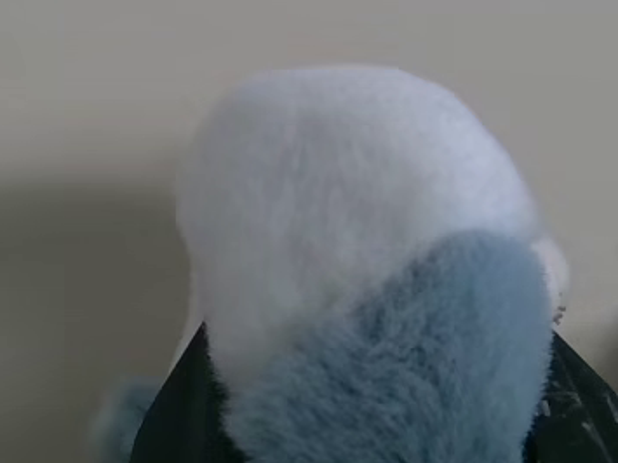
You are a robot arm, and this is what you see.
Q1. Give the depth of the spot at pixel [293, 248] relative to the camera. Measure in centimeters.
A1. 6.9 cm

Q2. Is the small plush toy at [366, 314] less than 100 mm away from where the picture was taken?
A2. yes

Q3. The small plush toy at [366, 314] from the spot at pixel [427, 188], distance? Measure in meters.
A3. 0.014 m

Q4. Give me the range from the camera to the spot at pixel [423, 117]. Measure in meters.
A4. 0.075 m

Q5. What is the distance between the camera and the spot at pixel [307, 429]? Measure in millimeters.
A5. 62 mm

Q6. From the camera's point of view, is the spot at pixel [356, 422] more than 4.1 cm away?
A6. yes

